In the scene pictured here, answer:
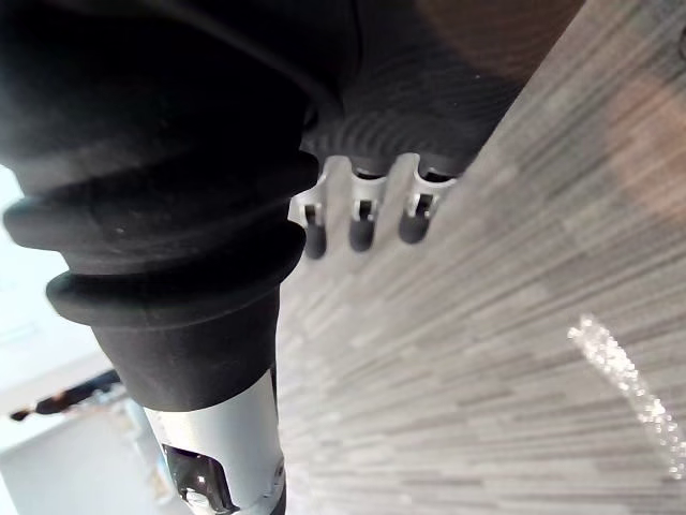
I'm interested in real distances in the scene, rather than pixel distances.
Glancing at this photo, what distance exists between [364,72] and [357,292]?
39.78 inches

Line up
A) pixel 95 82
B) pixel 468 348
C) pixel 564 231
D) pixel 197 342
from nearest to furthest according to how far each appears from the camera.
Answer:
pixel 95 82, pixel 197 342, pixel 564 231, pixel 468 348

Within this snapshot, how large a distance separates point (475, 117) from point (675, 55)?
590 mm

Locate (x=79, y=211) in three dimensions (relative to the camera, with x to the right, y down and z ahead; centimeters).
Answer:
(-4.5, -1.0, 5.7)

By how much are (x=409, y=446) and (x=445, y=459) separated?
0.147m

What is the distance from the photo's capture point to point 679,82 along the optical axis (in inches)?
16.43

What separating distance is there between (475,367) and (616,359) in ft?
0.981

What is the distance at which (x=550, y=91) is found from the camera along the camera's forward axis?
52.3 cm

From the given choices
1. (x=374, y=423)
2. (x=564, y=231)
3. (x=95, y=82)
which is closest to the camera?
(x=95, y=82)

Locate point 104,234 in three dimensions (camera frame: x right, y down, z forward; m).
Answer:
(-0.044, -0.007, 0.062)

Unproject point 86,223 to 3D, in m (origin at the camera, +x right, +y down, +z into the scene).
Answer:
(-0.045, -0.008, 0.058)

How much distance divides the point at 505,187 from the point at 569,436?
568 millimetres

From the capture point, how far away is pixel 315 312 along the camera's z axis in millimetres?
1301

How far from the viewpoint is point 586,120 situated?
505mm

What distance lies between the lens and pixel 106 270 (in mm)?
70

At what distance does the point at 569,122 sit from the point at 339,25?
622 mm

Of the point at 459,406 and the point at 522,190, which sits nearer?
the point at 522,190

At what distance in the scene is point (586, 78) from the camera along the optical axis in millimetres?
486

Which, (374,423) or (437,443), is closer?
(437,443)

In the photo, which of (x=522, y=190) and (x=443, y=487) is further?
(x=443, y=487)

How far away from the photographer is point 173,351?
0.100m

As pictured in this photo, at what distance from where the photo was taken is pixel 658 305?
0.523m

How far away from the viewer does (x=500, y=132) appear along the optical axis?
594 millimetres
